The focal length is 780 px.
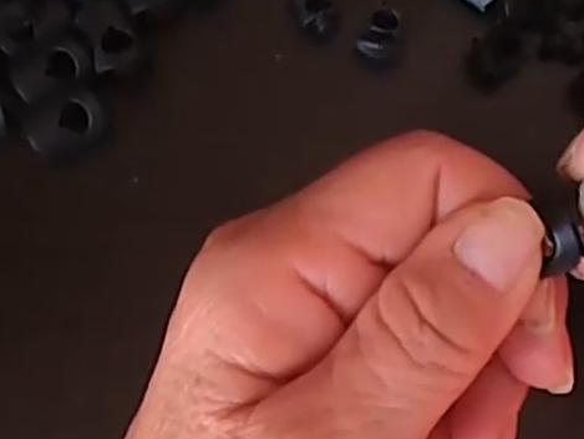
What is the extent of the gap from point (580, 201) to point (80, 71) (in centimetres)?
13.6

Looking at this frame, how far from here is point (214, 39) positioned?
222mm

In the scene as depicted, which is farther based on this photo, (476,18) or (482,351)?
(476,18)

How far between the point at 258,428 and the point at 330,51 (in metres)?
0.13

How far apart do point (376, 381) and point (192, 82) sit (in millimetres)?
120

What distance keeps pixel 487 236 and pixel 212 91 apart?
109mm

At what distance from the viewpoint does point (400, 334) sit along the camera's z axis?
0.429 ft

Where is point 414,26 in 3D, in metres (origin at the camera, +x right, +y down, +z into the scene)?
(0.036, -0.055, 0.224)

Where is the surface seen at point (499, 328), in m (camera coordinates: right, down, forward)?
(0.037, 0.019, 0.135)

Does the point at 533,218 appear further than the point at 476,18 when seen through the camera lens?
No

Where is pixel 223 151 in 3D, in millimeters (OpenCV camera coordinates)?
(-18, -19, 222)

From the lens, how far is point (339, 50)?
0.23 m

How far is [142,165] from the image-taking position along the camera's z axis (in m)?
0.22

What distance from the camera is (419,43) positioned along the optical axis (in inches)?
8.84

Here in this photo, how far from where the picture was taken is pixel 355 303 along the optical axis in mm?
141

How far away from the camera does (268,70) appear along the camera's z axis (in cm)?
22.3

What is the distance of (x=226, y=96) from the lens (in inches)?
8.75

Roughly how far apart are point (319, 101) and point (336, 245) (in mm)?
95

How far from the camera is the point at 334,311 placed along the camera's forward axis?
13.9 cm

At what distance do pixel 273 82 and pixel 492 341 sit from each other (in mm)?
114
